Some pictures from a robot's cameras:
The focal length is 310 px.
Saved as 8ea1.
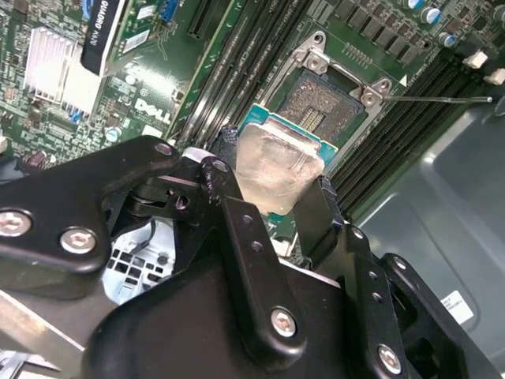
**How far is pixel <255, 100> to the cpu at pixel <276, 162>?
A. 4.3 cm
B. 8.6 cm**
B

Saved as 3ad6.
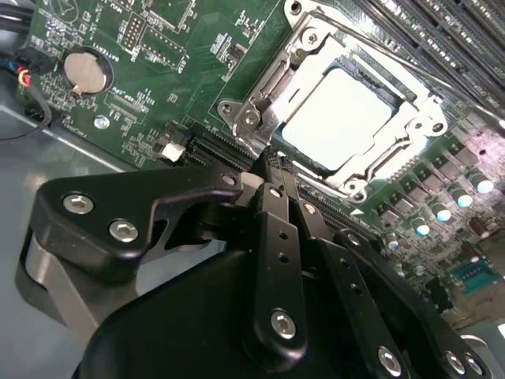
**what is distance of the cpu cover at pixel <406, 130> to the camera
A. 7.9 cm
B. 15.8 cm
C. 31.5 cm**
B

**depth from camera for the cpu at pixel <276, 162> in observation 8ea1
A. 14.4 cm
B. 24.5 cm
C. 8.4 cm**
A

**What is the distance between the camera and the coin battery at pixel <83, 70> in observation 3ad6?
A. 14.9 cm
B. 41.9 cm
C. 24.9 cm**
A

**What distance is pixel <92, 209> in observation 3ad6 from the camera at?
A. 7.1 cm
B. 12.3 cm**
A

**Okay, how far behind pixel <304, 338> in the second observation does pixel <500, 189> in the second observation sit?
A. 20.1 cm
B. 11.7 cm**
B

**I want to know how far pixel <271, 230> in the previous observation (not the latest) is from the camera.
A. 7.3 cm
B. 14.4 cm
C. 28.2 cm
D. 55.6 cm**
C

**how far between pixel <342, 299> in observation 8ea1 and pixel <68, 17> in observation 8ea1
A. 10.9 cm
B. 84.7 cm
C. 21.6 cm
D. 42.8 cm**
C

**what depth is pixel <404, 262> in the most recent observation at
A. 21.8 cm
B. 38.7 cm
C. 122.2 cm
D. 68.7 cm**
A

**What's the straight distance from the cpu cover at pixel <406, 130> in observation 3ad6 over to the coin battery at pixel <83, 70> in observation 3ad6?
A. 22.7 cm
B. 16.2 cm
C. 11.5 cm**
B

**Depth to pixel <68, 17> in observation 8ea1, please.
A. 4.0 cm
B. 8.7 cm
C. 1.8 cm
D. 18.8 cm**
D

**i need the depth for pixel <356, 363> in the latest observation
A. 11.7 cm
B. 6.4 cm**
B

